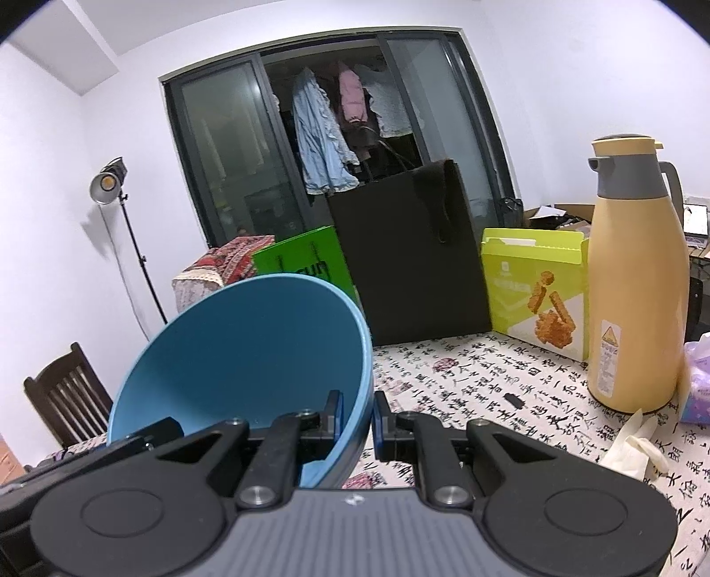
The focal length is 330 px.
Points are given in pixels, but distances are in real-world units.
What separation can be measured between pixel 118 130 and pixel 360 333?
7.735 ft

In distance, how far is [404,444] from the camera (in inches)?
3.72

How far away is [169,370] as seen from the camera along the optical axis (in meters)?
0.177

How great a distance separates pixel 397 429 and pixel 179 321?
0.148 meters

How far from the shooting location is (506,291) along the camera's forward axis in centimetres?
53.3

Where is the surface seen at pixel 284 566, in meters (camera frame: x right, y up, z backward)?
(-0.011, -0.037, -0.039)

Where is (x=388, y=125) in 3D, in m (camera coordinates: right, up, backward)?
(0.300, 1.796, -2.666)

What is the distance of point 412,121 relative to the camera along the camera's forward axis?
208.4 centimetres

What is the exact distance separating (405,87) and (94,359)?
8.612ft

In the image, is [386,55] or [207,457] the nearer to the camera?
[207,457]

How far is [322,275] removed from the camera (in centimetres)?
65.5

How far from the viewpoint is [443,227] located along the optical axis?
1.829ft

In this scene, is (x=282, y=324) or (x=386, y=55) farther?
(x=386, y=55)

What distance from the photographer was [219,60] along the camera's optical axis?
5.135 feet

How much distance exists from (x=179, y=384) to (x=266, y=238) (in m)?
1.253

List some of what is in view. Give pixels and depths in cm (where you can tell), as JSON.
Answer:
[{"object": "white crumpled glove", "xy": [635, 448]}, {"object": "yellow-green snack box", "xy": [537, 293], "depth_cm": 46.6}, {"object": "tan thermos jug", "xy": [639, 275]}, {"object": "black bag", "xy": [413, 262], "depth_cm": 61.4}]

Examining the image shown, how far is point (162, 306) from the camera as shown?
169.4 centimetres
